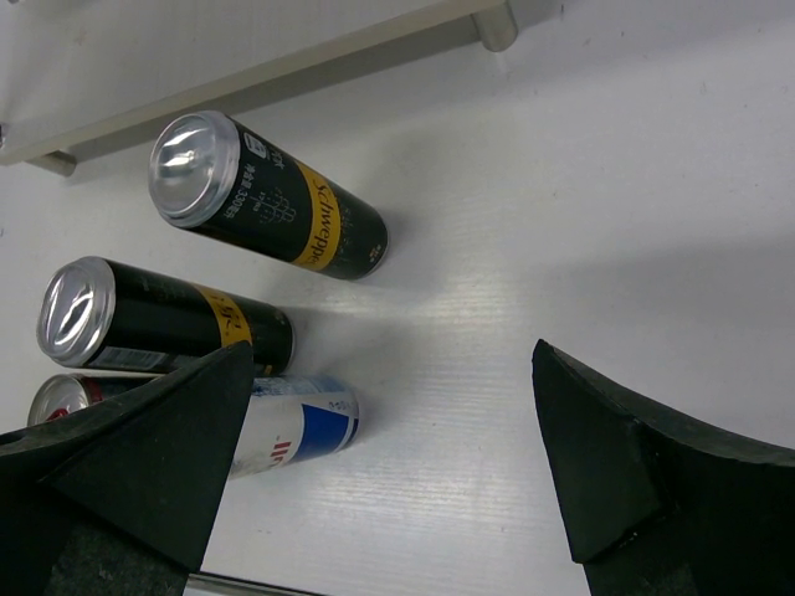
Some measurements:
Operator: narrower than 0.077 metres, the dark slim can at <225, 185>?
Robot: Yep
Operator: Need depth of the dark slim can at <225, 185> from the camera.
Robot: Depth: 206 millimetres.
